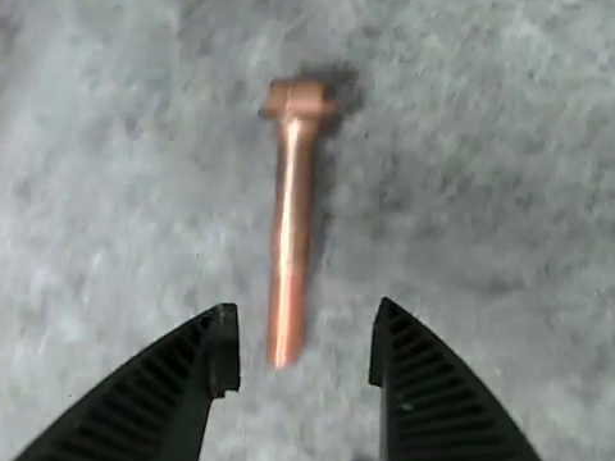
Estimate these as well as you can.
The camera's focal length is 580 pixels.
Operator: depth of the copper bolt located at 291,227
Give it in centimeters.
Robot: 15.7 centimeters
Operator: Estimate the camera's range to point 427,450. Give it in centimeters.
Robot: 8.8 centimeters
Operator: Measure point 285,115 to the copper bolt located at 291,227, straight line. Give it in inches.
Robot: 1.2 inches
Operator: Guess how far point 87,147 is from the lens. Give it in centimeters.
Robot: 16.1 centimeters
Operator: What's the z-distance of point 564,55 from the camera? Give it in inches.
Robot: 5.9 inches
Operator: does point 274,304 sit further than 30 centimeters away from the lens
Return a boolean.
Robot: false
